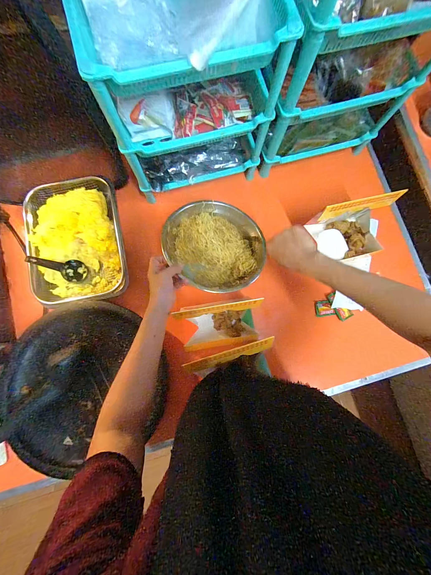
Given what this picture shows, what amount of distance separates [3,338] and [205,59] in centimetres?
64.0

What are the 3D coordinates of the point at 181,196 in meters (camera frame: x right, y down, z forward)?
(-0.098, -0.263, 0.674)

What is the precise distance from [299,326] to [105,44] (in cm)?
63.3

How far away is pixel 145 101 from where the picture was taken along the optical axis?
0.421 metres

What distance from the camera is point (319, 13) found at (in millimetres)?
314

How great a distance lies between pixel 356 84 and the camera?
46.2 centimetres

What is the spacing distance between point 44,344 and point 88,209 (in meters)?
0.329

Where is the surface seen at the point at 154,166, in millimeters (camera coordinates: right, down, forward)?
(-141, -280, 541)

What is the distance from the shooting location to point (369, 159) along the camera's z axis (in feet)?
2.067

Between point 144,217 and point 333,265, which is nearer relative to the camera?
point 333,265

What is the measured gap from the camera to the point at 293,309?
1.952 ft

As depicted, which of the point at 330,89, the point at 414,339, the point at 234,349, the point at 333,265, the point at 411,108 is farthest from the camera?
the point at 411,108

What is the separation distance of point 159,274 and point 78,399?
0.348 metres

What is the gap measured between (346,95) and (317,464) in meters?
0.664

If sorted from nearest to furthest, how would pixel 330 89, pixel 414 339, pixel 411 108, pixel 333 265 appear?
1. pixel 414 339
2. pixel 333 265
3. pixel 330 89
4. pixel 411 108

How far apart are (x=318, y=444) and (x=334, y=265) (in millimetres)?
270

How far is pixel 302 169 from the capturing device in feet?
2.151

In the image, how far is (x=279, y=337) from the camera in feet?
1.927

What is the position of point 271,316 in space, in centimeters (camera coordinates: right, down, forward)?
(13.9, 7.1, 57.8)

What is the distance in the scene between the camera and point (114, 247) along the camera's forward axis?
56.4cm

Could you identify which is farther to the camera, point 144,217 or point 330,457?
point 144,217

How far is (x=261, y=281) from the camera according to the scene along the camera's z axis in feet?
1.831

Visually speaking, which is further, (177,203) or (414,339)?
(177,203)
